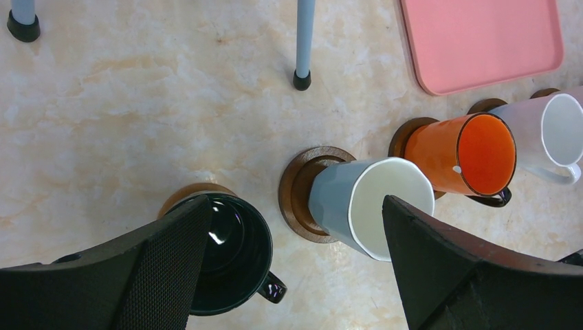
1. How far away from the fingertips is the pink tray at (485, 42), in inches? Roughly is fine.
roughly 18 in
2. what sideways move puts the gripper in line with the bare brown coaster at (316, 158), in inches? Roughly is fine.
1 in to the right to line up with the bare brown coaster at (316, 158).
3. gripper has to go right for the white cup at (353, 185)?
yes
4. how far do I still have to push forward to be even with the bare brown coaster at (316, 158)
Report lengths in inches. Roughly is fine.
Roughly 5 in ahead of the tips.
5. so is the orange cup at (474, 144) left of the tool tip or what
no
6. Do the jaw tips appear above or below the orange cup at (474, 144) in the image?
In the image, the jaw tips are below the orange cup at (474, 144).
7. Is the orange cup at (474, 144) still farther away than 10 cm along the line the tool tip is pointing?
yes
